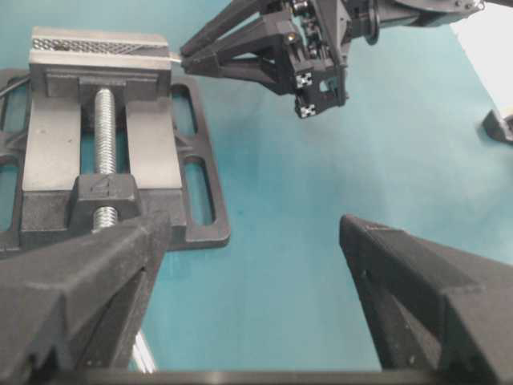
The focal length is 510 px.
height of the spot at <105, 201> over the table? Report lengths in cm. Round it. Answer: 5 cm
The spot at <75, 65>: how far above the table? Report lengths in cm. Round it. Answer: 5 cm
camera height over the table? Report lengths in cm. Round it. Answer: 27 cm
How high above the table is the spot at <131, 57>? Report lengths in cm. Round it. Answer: 5 cm
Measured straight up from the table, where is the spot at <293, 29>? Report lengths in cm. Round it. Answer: 11 cm
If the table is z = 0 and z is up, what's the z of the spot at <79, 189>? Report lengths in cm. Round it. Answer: 5 cm
